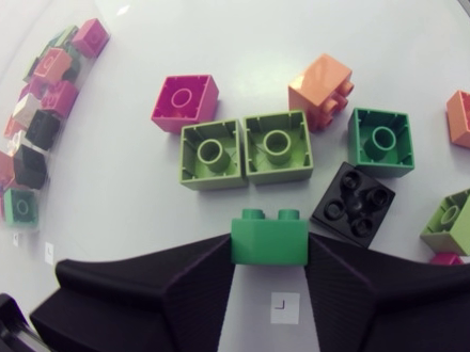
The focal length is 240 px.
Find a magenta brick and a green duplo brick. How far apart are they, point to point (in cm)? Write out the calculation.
Magenta brick: pixel (183, 101), depth: about 13.7 cm
Green duplo brick: pixel (270, 237), depth: about 9.3 cm
Offset across the image: about 8.7 cm
Depth offset = 13.7 - 9.3 = 4.4 cm
Total distance = sqrt(offset across the image^2 + depth offset^2) = sqrt(8.7^2 + 4.4^2) = 9.7 cm
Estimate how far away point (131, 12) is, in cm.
20.4
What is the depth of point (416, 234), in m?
0.118
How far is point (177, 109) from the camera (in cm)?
13.1
